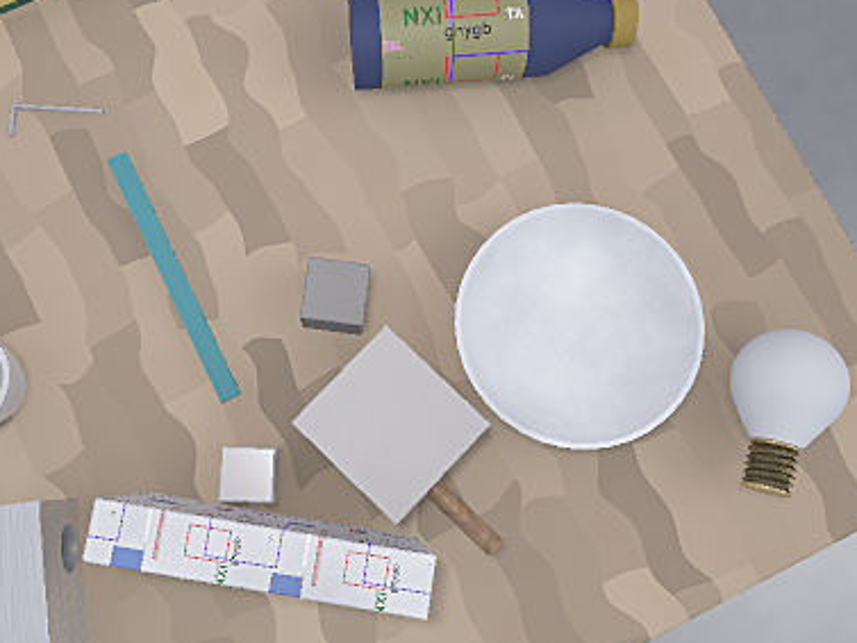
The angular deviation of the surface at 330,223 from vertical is 90°.
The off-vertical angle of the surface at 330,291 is 90°.
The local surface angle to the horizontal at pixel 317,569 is 0°.
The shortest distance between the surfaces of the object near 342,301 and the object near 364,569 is 4 inches.
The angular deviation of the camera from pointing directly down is 11°.
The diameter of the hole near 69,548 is 1 inch.
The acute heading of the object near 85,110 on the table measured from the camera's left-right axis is 3°.
